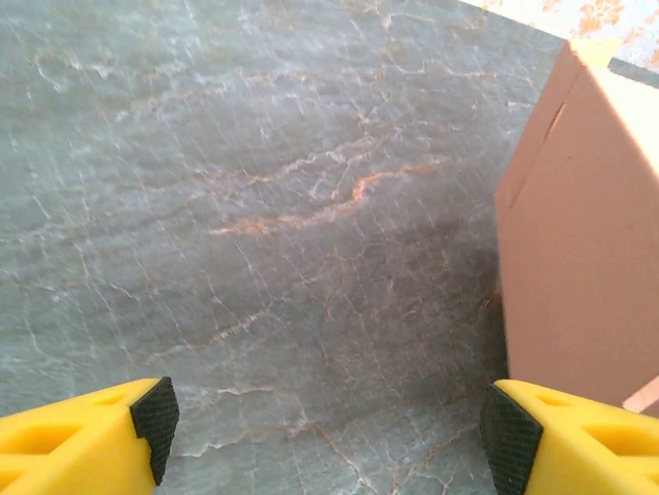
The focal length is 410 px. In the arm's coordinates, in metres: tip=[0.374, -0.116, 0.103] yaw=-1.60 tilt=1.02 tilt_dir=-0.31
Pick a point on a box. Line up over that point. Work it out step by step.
Box: pixel (578, 193)
Going straight down, the gripper lands at: (239, 431)
Gap right in the image ≈ 0.097 m
Gap up in the image ≈ 0.077 m
Image right, in the arm's axes = (cos(yaw), sin(yaw)) = (cos(-1.60), sin(-1.60)) = (-0.029, -1.000)
Image up, in the arm's axes = (-sin(yaw), cos(yaw)) = (1.000, -0.029)
Move = gap right × image right + gap up × image up = 0.097 × (-0.029, -1.000) + 0.077 × (1.000, -0.029) = (0.074, -0.099) m
Goal = tip + move = (0.374, -0.116) + (0.074, -0.099) = (0.448, -0.215) m
Distance to move = √(0.074² + (-0.099)²) = 0.124 m
Lined up to begin with (within 0.02 m)? 0.124 ≥ 0.02, so no
